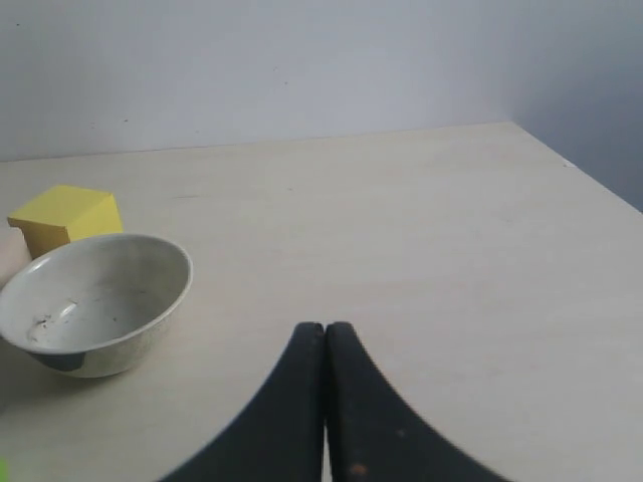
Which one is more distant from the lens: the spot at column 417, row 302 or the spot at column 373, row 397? The spot at column 417, row 302.
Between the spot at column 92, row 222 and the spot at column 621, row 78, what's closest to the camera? The spot at column 92, row 222.
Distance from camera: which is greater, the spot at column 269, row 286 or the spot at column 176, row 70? The spot at column 176, row 70.
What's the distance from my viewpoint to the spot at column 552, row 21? Approx. 65.8 cm.
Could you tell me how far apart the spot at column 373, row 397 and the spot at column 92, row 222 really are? Approx. 39.1 cm.
